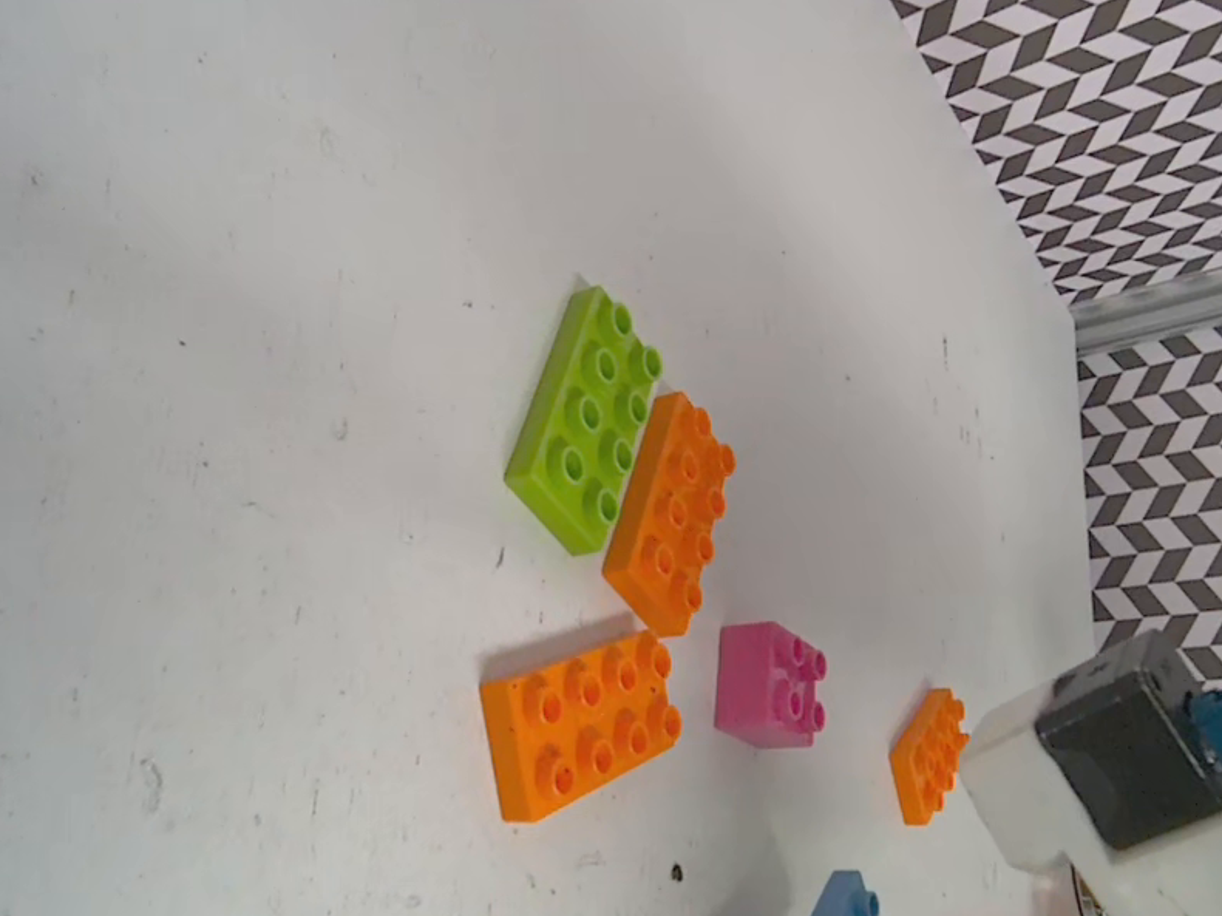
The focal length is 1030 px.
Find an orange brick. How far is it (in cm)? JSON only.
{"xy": [587, 720], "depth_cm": 26.3}
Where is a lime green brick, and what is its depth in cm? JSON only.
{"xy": [566, 474], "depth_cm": 26.4}
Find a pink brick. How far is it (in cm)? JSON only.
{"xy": [773, 668], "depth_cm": 32.8}
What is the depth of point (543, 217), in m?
0.287
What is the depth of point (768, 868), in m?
0.350
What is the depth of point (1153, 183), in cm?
71.6
